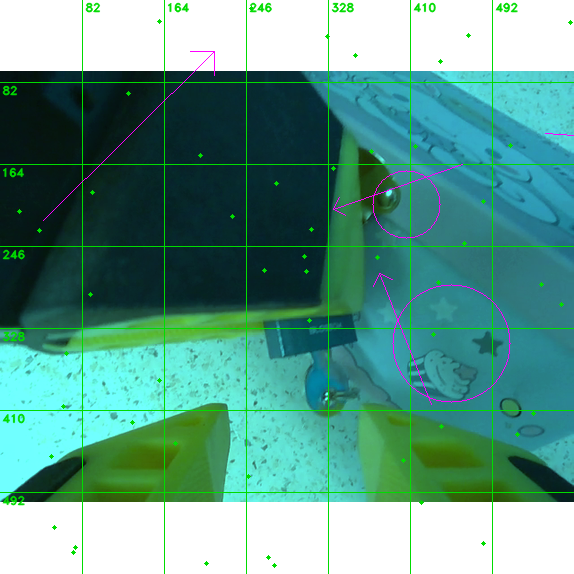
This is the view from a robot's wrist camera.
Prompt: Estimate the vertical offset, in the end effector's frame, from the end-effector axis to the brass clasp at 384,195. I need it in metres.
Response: 0.055 m up

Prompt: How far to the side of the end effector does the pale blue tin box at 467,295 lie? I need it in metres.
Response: 0.046 m to the right

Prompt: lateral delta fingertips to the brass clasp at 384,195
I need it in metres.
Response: 0.022 m to the right

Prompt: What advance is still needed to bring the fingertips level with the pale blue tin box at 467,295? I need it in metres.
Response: About 0.015 m

